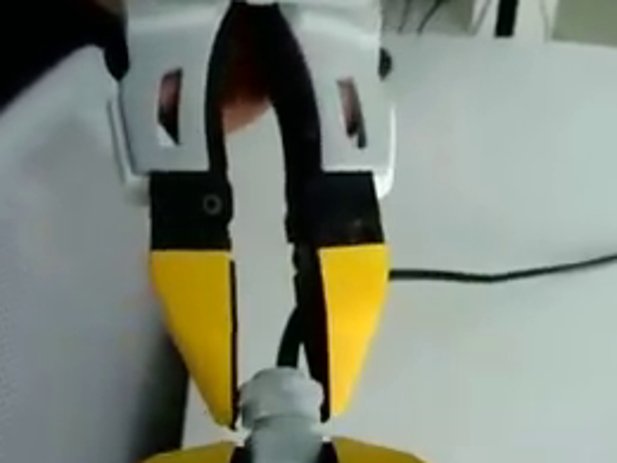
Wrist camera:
Question: Taking depth into account, what's the distance between the spot at column 285, row 86 and the gland near column 283, row 430?
Answer: 103 millimetres

Question: How far apart are the spot at column 300, row 193 and the spot at column 592, row 316 in real space, point to point?
Answer: 296 millimetres

Question: Distance of the spot at column 17, row 186 from camera < 200 millimetres?
Answer: No

Question: If I'm looking through this camera, how far away is the gland near column 283, row 430?
Answer: 114 millimetres

Question: Estimate the camera's range to the spot at column 174, row 352.
Answer: 337 millimetres

Question: nearer the camera? the spot at column 592, row 316 or the spot at column 17, row 404
Answer: The spot at column 17, row 404

